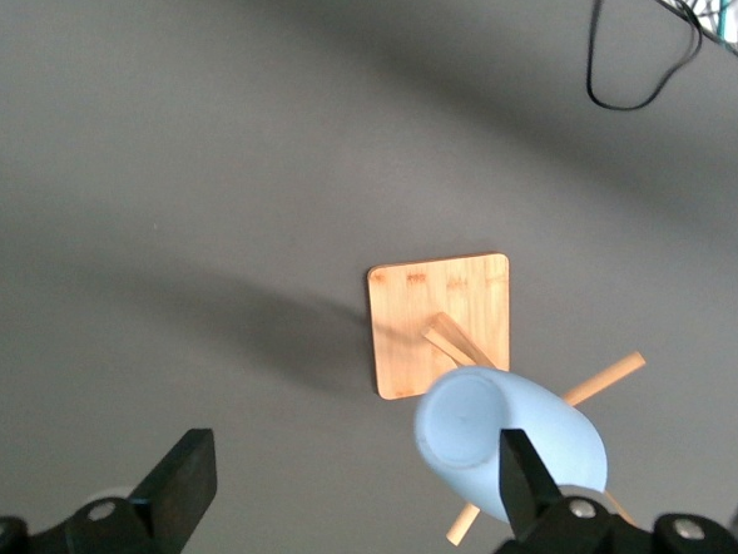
Seen from the camera, point column 667, row 412 lies at a depth of 0.647 m.
Seen from the camera, point column 713, row 24 lies at a depth of 0.521 m.
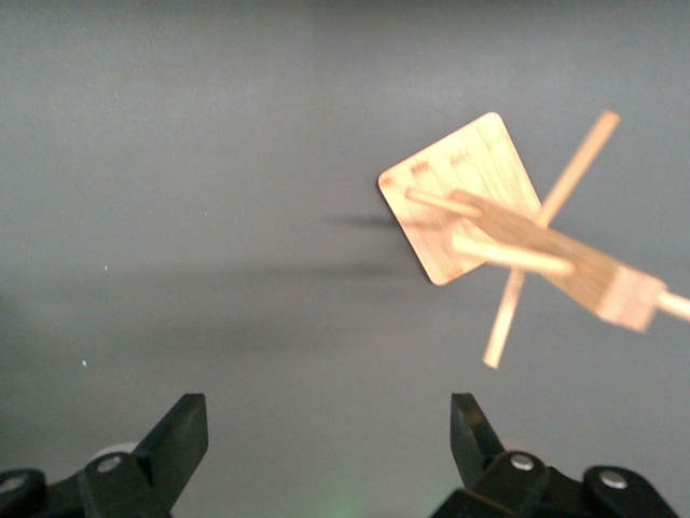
Seen from the camera, point column 54, row 223 lies at a depth of 0.536 m.
Seen from the camera, point column 303, row 447 lies at a depth of 0.608 m.
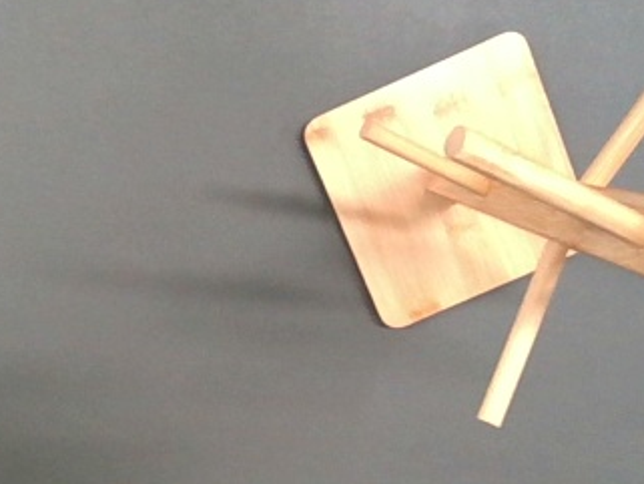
Seen from the camera, point column 97, row 45 lies at a depth of 0.524 m.
Seen from the camera, point column 432, row 276 lies at a depth of 0.558 m.
